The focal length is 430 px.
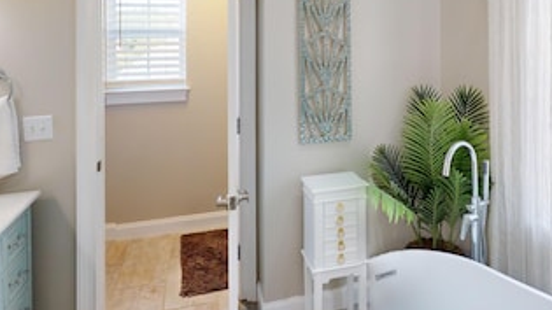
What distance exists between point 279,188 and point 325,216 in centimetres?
33

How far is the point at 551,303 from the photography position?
151 cm

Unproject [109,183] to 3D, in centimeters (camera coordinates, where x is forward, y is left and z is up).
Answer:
(370, 132, -19)

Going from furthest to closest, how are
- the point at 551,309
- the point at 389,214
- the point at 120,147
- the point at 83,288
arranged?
1. the point at 120,147
2. the point at 83,288
3. the point at 389,214
4. the point at 551,309

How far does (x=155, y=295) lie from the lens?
297 cm

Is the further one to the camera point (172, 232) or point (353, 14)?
point (172, 232)

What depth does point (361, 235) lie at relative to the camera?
2336mm

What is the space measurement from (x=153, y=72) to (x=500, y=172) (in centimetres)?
279

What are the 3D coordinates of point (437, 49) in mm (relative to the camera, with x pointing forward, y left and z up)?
(2509, -1015, 662)

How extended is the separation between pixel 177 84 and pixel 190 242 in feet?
4.27

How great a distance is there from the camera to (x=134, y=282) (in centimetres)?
313

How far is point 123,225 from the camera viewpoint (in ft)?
12.4

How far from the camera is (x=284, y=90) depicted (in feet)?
7.80

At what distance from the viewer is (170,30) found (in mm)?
3578

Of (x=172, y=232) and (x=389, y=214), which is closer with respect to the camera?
(x=389, y=214)

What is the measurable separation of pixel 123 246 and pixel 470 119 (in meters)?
2.84

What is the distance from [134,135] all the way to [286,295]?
1900 mm

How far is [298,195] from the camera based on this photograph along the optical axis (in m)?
2.49

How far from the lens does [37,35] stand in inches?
90.1

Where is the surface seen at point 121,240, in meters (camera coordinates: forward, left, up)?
(3.78, 1.23, -0.66)

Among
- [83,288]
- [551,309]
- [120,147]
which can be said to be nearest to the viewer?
[551,309]

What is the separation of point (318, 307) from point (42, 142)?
5.45 ft

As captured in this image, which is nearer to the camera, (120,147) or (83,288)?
(83,288)
